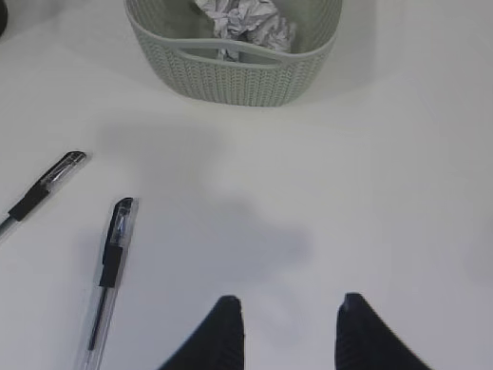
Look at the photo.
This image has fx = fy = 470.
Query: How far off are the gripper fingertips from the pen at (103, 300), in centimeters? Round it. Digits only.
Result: 25
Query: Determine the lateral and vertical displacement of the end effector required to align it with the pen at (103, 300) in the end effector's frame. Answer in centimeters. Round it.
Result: 13 left; 12 down
